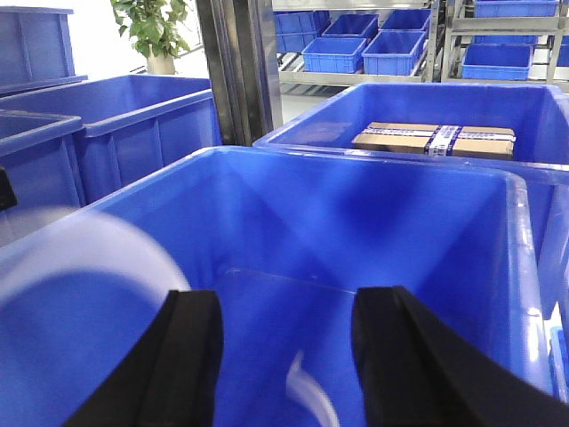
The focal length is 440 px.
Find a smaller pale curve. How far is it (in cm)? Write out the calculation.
Position in the image: (307, 395)
Edges: (297, 401), (321, 387)
Apparent size = √((321 - 297)² + (401 - 387)²) = 28 px
Physical size ≈ 2.4 cm
Depth = focal length · physical size / apparent size = 440 · 2.4 / 28 = 37.7 cm
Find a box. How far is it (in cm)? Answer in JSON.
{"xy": [436, 139], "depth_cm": 76.7}
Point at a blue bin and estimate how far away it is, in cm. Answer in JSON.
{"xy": [356, 214], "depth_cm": 45.9}
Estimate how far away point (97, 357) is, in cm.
36.8
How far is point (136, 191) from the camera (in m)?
0.385
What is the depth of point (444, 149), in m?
0.722
